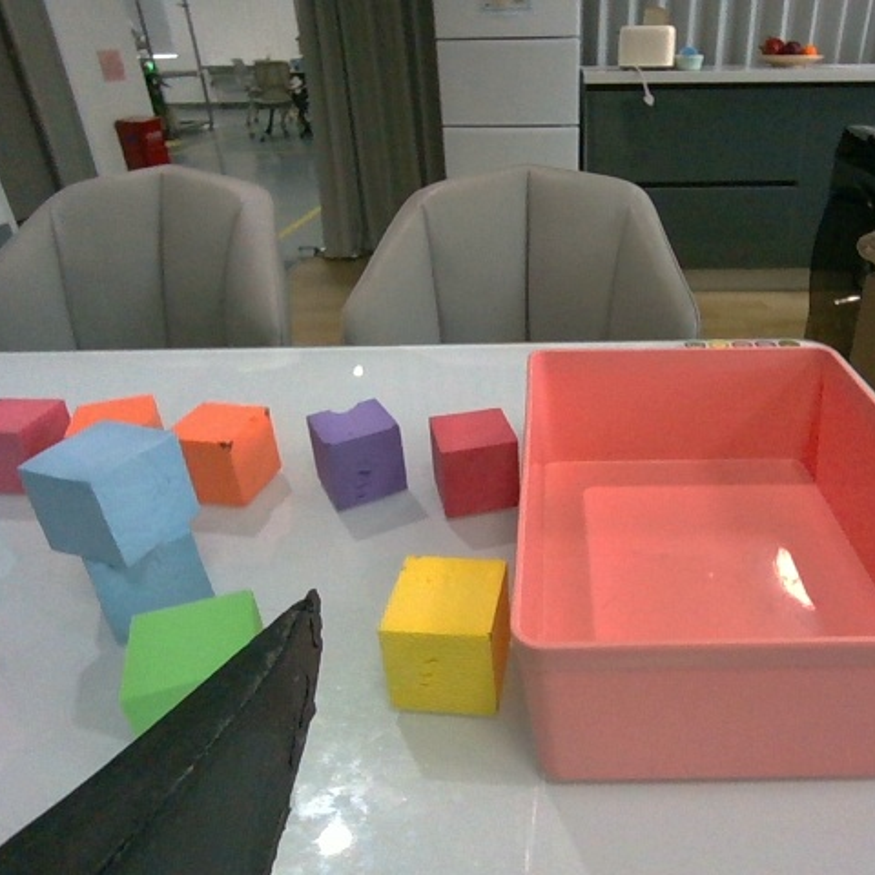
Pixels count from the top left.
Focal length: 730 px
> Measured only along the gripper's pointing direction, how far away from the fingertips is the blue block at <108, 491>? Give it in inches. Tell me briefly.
The gripper's remaining advance to be level with the blue block at <108, 491> is 9.8 inches.
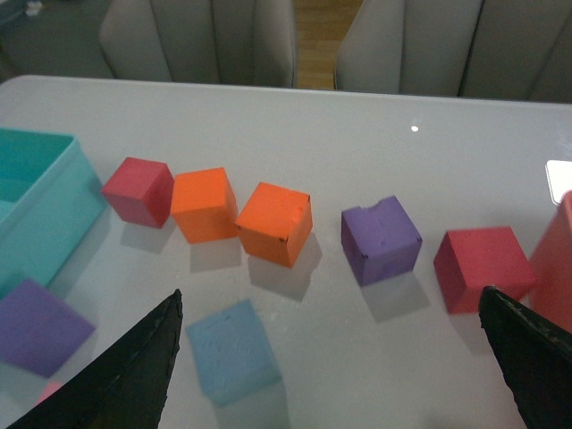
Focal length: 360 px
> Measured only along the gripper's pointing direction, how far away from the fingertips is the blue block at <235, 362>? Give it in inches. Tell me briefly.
The gripper's remaining advance to be level with the blue block at <235, 362> is 4.3 inches.
